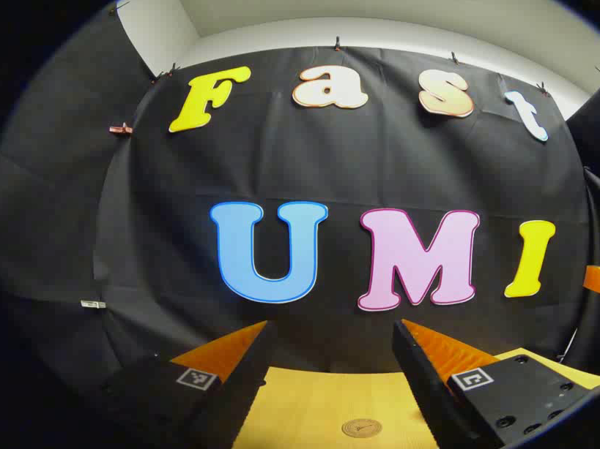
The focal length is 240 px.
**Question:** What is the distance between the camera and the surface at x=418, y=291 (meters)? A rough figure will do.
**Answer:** ~0.56 meters

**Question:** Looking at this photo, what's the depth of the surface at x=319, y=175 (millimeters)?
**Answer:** ~619 millimeters

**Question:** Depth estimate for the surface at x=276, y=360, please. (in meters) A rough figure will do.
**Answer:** ~0.68 meters

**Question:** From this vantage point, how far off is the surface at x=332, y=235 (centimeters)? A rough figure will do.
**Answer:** ~60 centimeters

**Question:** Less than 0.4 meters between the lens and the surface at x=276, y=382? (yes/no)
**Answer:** no

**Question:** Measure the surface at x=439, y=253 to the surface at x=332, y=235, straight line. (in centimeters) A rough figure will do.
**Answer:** ~30 centimeters

